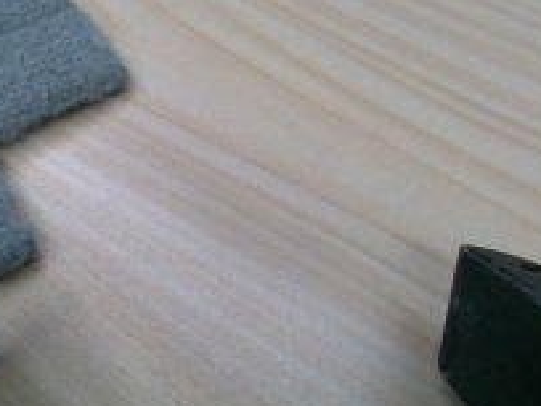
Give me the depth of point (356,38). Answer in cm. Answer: Depth: 15.1 centimeters.
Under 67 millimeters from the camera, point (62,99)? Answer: no
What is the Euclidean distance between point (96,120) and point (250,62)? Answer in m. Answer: Somewhere around 0.040 meters.
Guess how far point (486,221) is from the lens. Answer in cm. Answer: Approximately 12.6 centimeters.
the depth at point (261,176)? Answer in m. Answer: The camera is 0.124 meters from point (261,176).
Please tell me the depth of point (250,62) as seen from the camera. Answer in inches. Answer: Approximately 5.6 inches.
